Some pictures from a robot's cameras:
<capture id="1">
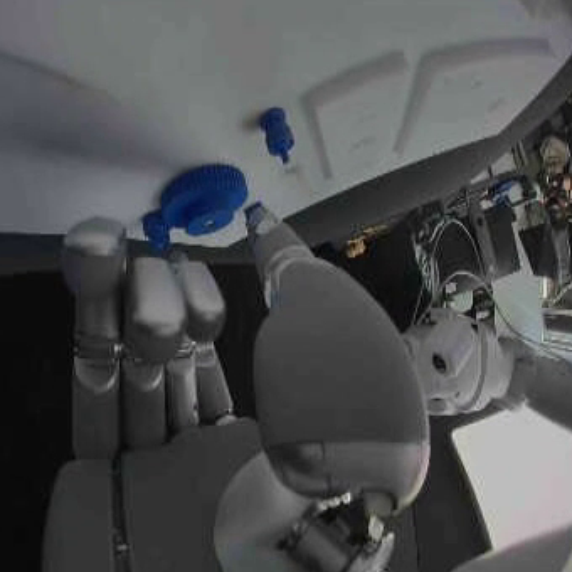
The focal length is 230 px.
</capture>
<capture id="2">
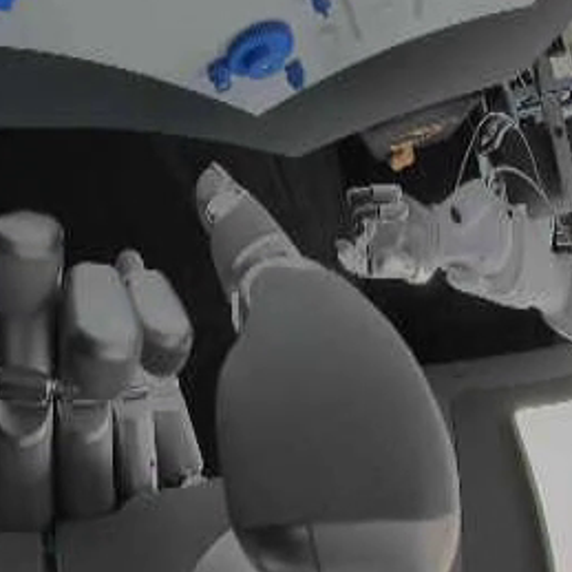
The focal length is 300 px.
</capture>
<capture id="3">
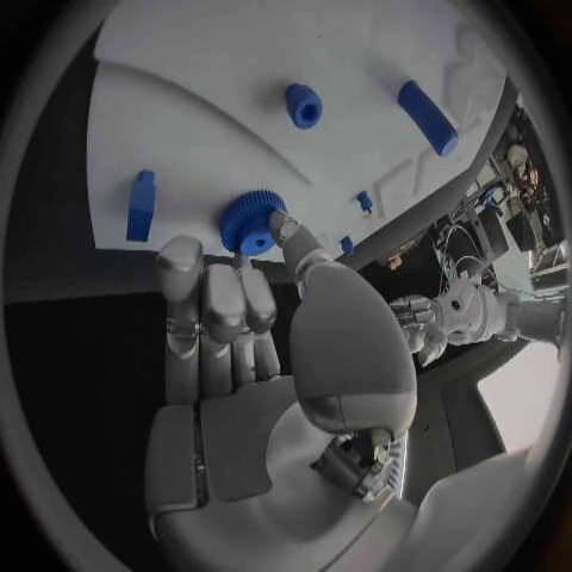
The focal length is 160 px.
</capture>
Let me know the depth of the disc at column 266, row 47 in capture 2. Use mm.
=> 224 mm
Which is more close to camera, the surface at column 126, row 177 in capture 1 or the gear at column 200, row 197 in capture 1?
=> the surface at column 126, row 177 in capture 1
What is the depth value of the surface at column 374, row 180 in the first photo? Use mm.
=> 259 mm
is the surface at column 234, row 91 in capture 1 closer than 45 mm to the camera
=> nope
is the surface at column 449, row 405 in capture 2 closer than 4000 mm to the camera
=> yep
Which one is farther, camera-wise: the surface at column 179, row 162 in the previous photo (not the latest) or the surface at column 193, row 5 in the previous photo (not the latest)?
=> the surface at column 179, row 162 in the previous photo (not the latest)
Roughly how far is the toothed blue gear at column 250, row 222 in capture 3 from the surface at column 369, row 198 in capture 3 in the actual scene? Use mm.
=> 134 mm
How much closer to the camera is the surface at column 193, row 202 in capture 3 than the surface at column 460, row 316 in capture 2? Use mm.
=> 2521 mm
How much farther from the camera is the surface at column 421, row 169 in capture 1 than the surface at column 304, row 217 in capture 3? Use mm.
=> 103 mm
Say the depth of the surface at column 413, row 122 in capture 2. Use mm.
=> 1398 mm
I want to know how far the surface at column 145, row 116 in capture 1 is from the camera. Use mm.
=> 66 mm
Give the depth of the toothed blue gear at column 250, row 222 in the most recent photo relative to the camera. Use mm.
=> 119 mm
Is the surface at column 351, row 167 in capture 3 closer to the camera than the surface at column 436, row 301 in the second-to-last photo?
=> yep
